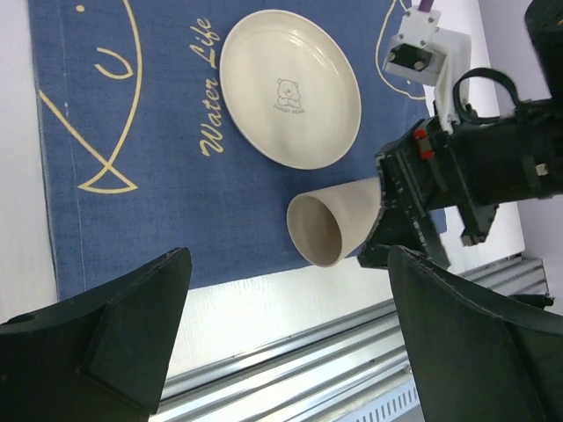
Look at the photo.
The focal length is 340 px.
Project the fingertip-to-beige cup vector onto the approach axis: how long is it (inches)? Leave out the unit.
6.4
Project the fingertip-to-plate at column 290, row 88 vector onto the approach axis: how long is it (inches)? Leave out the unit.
12.4
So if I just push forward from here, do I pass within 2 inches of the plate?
no
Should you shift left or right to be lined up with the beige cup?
right
